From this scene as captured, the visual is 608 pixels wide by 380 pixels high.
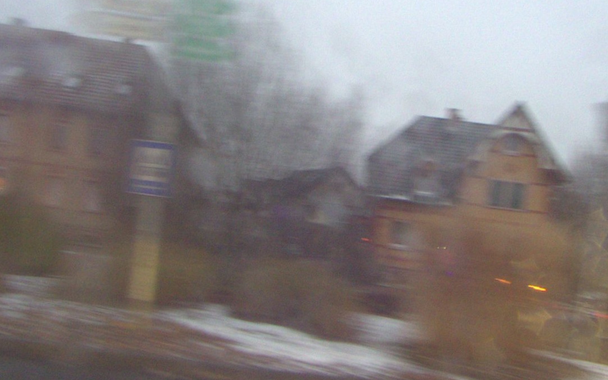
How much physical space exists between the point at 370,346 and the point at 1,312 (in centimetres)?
461

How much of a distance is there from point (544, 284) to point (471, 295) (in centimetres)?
104

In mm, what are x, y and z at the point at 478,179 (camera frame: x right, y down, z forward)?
(9545, -537, 29894)

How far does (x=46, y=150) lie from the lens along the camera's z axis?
106 feet

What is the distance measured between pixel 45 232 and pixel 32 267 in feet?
2.67

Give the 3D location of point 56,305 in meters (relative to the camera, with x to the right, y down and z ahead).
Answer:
(-3.33, 1.51, 7.65)

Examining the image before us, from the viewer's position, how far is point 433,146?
33.3m

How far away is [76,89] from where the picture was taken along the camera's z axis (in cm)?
3305

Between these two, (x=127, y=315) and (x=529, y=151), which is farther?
(x=529, y=151)

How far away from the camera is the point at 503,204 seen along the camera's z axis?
97.4ft

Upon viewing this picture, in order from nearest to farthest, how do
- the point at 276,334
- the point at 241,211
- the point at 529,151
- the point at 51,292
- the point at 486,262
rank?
the point at 486,262 → the point at 276,334 → the point at 51,292 → the point at 241,211 → the point at 529,151

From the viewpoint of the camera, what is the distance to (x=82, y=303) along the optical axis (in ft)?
26.6

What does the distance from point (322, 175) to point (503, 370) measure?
24.6 ft

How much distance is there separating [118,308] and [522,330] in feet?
18.9

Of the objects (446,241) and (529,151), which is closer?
(446,241)

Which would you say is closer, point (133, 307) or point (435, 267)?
point (435, 267)

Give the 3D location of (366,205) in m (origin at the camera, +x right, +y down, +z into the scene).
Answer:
(1.65, 0.40, 14.32)

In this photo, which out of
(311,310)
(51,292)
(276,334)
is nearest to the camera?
(276,334)

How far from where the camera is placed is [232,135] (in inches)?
498

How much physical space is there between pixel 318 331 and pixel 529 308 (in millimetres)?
2834

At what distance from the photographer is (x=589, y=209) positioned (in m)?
16.7

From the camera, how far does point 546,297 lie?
284 inches

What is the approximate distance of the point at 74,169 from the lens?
106ft
